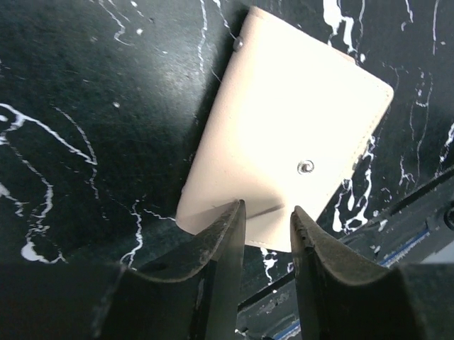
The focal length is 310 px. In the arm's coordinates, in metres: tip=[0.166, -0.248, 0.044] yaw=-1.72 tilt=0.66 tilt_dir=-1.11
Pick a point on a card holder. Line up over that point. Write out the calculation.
Card holder: pixel (299, 106)
Spot straight below the gripper: (259, 203)
Gap right in the image ≈ 0.019 m
Gap up in the image ≈ 0.047 m
Image right, in the arm's axes = (cos(yaw), sin(yaw)) = (cos(-1.72), sin(-1.72)) = (-0.149, -0.989)
Image up, in the arm's axes = (-sin(yaw), cos(yaw)) = (0.989, -0.149)
Move = gap right · image right + gap up · image up = 0.019 · (-0.149, -0.989) + 0.047 · (0.989, -0.149) = (0.044, -0.026) m
Goal = tip + move = (0.166, -0.248) + (0.044, -0.026) = (0.210, -0.274) m
Length of the move = √(0.044² + (-0.026)²) = 0.051 m
Lined up before the move (within 0.02 m)? 0.051 ≥ 0.02, so no
